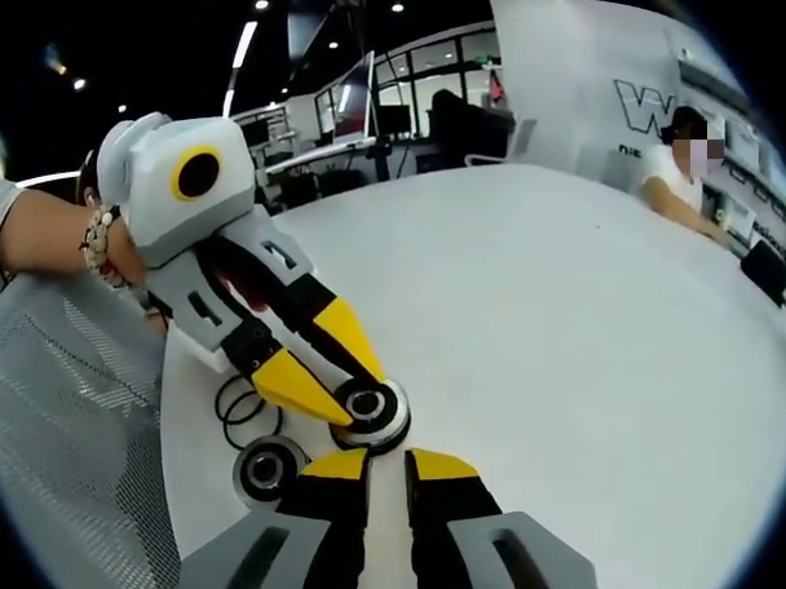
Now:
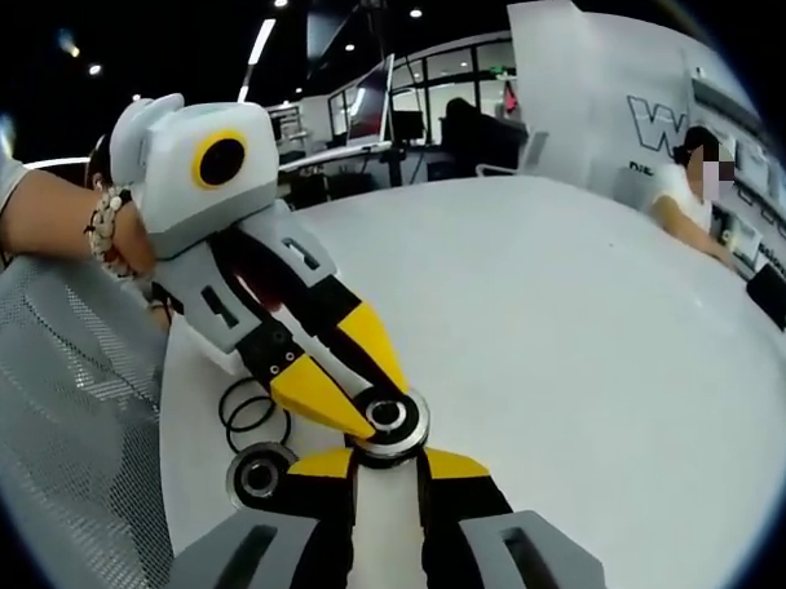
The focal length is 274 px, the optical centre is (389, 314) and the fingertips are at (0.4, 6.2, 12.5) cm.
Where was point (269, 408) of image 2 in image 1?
[260, 402]
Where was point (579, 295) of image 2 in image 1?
[565, 279]
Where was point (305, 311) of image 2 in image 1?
[285, 309]
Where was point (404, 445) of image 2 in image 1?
[384, 433]
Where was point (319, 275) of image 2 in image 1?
[296, 274]
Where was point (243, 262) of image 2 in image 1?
[228, 267]
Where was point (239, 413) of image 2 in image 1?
[234, 408]
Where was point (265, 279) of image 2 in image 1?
[249, 281]
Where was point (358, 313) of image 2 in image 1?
[333, 307]
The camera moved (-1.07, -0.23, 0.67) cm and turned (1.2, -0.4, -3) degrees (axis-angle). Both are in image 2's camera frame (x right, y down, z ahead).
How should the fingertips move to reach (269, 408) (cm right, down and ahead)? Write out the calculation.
Match in image 1: (260, 402)
Lens distortion: too large to triangulate
Estimated depth ≈ 15.0 cm
Right of the camera ≈ -7.4 cm
Down from the camera ≈ 5.8 cm
Offset = (right, down, depth) - fingertips = (-7.4, 5.8, 15.0) - (0.4, 6.2, 12.5) = (-7.8, -0.4, 2.5) cm
Between the fingers? no
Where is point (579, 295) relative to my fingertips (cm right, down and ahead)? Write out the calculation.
Match in image 1: (565, 279)
Lens distortion: too large to triangulate
Estimated depth ≈ 22.6 cm
Right of the camera ≈ 19.0 cm
Down from the camera ≈ -2.0 cm
Offset = (right, down, depth) - fingertips = (19.0, -2.0, 22.6) - (0.4, 6.2, 12.5) = (18.6, -8.2, 10.1) cm
Between the fingers? no
